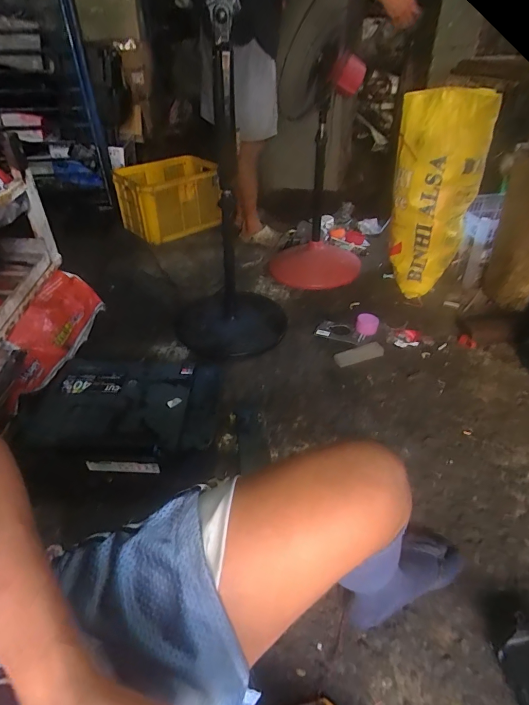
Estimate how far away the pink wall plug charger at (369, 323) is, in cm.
130.6
